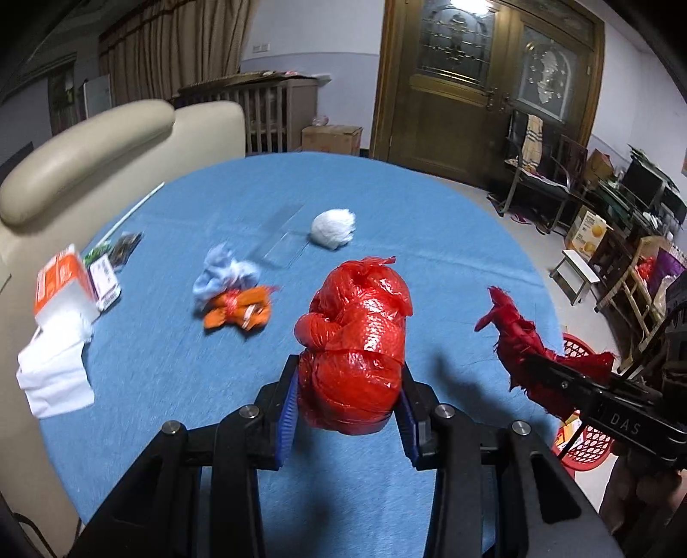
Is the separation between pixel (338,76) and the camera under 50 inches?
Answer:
No
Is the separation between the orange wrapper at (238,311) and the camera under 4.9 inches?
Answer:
No
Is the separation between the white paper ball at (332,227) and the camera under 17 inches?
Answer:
Yes
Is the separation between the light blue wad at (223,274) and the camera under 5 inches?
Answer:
No
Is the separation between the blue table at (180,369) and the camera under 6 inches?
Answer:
No
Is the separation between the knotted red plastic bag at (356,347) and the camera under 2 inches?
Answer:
No
